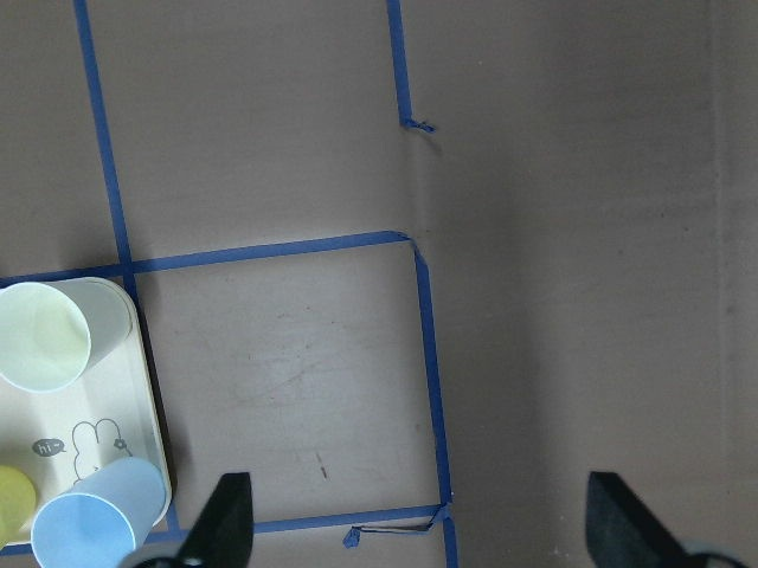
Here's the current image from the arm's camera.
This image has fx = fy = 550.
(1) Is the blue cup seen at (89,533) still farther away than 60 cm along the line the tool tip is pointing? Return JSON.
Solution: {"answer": false}
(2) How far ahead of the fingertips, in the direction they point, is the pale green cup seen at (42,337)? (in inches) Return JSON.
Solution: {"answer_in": 11.5}
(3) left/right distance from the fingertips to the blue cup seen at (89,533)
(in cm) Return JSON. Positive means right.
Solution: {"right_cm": -25.2}
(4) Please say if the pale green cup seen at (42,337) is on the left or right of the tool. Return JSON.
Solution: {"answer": "left"}
